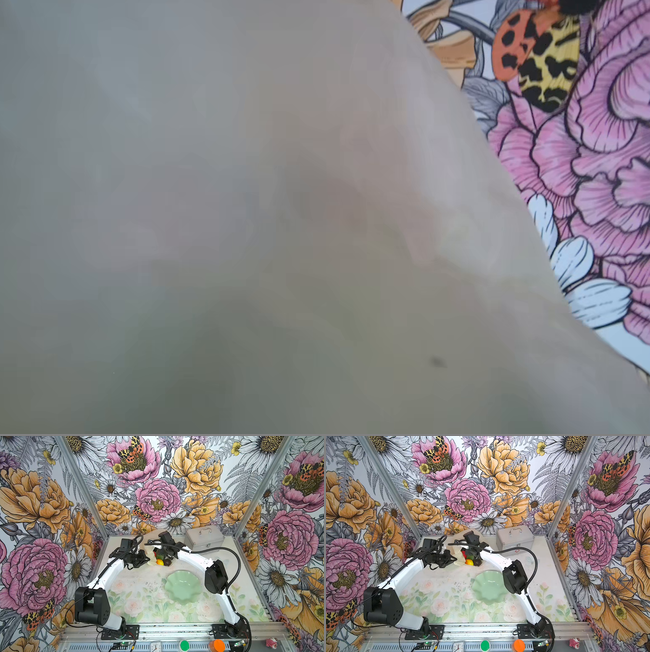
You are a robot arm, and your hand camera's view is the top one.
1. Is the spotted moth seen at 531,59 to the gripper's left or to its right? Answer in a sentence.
To line up with the spotted moth seen at 531,59, the gripper must shift right.
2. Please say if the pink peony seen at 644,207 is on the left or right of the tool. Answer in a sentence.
With the gripper as reference, the pink peony seen at 644,207 sits to the right.
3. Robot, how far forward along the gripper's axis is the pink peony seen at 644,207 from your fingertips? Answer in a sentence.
The axial distance from the jaws to the pink peony seen at 644,207 is 15.4cm.
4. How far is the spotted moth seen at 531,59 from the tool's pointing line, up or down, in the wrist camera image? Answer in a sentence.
The tool-frame vertical offset from the gripper line to the spotted moth seen at 531,59 comes out to 10.2cm up.
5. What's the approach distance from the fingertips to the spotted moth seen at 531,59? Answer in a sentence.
Only counting the approach direction, the spotted moth seen at 531,59 is forward of the fingertip plane by 23.6cm.
